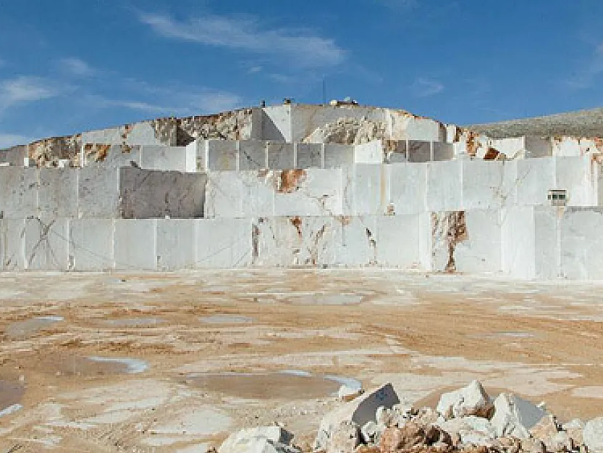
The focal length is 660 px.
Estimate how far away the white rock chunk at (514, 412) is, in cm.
285.4
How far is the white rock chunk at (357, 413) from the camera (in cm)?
287.7
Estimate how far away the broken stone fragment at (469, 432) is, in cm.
277.5
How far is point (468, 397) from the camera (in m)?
3.016
